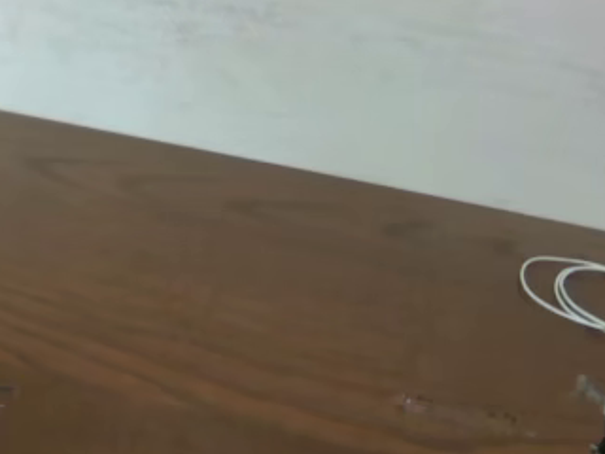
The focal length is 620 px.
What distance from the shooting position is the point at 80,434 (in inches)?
11.80

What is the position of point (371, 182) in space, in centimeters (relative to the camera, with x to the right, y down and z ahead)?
(6.9, -4.4, 62.6)

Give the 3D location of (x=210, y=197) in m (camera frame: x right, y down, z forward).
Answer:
(-0.083, -0.026, 0.550)

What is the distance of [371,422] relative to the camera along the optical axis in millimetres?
338

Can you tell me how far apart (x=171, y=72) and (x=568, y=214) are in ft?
1.353

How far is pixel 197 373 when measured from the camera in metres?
0.351

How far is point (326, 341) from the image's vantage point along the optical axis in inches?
15.55

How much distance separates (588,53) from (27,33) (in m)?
0.531

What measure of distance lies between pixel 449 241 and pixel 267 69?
23.5 centimetres

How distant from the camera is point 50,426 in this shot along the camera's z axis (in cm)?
30.2

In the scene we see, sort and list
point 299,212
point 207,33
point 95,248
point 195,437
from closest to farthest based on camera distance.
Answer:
1. point 195,437
2. point 95,248
3. point 299,212
4. point 207,33

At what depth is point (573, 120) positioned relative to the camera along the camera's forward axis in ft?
1.863

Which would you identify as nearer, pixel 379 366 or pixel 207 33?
pixel 379 366

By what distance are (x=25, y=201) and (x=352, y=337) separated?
0.961 ft

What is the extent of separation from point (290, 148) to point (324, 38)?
11.1cm

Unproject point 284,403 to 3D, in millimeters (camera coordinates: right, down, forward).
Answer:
(-10, 99, 340)

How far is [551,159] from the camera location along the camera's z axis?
58.7 cm

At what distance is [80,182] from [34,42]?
0.184m

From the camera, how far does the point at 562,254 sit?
549 millimetres

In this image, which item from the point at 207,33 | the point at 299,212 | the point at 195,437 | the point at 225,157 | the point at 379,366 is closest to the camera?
the point at 195,437

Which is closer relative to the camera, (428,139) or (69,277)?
(69,277)

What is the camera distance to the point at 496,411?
36.1 cm

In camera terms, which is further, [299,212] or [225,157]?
[225,157]
